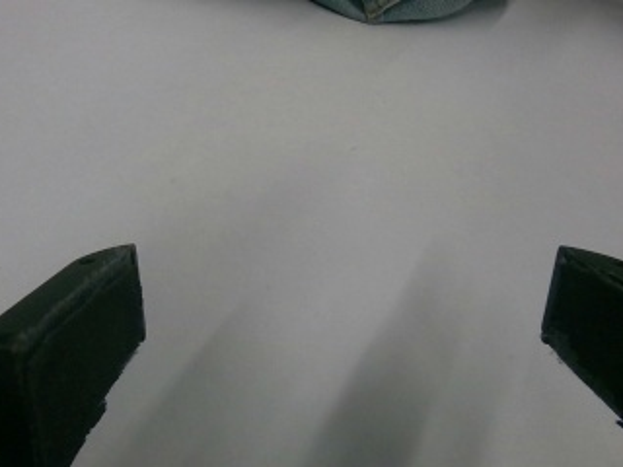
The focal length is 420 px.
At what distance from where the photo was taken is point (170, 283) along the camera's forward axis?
13.1 cm

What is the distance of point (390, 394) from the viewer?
0.125m

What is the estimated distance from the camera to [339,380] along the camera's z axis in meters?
0.124

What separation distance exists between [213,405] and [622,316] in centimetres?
9.5

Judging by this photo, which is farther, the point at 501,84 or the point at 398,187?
the point at 501,84

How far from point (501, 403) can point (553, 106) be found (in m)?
0.168

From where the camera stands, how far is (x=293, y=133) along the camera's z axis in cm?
17.7

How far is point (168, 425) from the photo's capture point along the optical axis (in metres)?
0.109

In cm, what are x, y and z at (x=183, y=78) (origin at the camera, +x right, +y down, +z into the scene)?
(-5.6, -6.8, 18.4)

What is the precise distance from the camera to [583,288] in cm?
7.0

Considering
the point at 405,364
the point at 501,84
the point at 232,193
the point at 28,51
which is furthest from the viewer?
the point at 501,84

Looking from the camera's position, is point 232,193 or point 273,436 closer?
point 273,436

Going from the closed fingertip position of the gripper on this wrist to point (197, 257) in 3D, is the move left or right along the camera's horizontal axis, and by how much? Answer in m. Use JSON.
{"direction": "left", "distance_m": 0.045}

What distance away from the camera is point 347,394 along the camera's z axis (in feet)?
0.401

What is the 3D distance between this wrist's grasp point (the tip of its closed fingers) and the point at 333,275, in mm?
30

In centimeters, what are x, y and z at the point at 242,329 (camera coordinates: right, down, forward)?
(-2.1, 2.9, 12.7)

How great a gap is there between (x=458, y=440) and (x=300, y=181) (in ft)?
0.332

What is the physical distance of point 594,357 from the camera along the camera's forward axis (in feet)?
0.225

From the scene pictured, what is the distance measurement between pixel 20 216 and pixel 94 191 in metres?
0.023

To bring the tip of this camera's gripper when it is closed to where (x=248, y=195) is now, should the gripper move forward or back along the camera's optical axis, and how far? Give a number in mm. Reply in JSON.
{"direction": "forward", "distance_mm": 41}

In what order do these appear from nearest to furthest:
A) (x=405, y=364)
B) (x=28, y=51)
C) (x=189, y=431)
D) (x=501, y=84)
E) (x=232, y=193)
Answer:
1. (x=189, y=431)
2. (x=405, y=364)
3. (x=232, y=193)
4. (x=28, y=51)
5. (x=501, y=84)

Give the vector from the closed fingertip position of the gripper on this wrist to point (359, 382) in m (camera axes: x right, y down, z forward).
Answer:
(0.006, 0.036, 0.011)

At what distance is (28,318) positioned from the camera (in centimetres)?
6.0

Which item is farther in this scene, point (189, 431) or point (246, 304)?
point (246, 304)

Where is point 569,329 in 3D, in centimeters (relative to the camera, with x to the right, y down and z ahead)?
(4.5, 1.7, 7.3)

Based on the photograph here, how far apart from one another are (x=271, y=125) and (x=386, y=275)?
7.9cm
